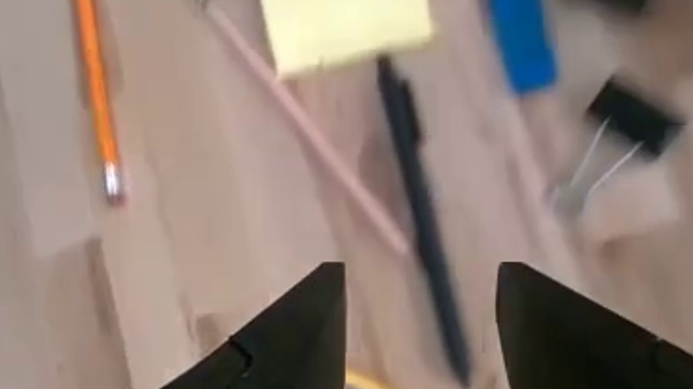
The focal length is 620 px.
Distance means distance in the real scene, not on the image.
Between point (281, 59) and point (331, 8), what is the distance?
33 millimetres

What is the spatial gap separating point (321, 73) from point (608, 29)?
125 mm

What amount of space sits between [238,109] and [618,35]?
6.81 inches

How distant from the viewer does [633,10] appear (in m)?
0.23

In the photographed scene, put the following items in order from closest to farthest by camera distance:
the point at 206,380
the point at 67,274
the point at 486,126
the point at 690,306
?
the point at 206,380 < the point at 690,306 < the point at 486,126 < the point at 67,274

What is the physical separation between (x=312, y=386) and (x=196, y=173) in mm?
246

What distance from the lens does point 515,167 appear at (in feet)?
0.82

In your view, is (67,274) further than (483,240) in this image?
Yes

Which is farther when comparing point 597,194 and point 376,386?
point 376,386

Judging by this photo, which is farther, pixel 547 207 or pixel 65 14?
pixel 65 14

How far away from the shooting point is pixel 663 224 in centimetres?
23.0

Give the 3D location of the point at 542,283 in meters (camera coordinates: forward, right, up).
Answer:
(0.092, 0.030, -0.013)

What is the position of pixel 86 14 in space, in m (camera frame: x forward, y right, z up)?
(0.333, -0.139, 0.097)

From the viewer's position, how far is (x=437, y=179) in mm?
262

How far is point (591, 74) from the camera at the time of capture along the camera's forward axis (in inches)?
9.55

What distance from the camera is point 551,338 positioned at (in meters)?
0.08

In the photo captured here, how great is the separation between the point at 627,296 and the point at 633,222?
0.094 ft

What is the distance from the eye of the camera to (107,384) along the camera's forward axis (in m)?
0.32

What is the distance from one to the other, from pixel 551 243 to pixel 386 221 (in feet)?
0.23

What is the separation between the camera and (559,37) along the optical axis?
0.814ft

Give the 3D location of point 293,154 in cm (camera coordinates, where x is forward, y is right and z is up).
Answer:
(28.8, -2.4, 1.9)

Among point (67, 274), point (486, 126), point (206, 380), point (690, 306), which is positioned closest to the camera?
point (206, 380)

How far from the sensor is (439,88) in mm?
265
